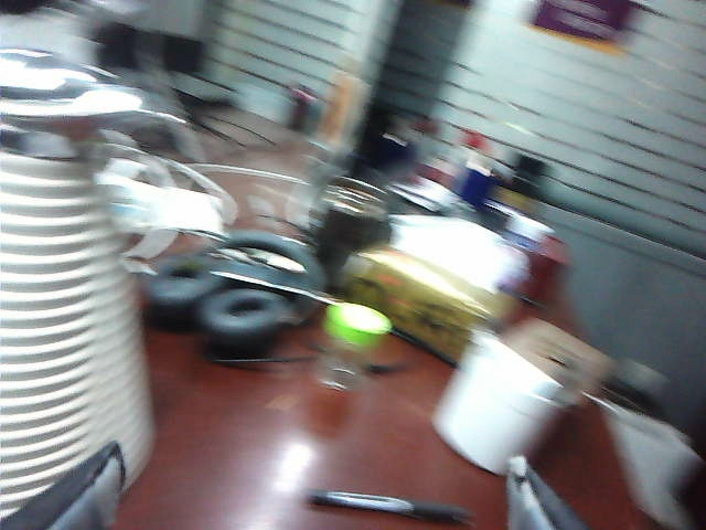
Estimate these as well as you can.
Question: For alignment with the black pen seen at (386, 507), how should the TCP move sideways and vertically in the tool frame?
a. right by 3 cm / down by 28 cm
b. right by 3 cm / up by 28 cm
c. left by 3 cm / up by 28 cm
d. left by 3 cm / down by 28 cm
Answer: a

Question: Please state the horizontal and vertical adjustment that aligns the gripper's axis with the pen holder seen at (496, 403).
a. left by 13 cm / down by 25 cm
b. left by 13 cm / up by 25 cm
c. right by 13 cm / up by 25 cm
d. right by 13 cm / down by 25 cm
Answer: d

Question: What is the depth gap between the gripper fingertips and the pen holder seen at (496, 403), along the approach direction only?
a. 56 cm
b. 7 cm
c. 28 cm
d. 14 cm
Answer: c

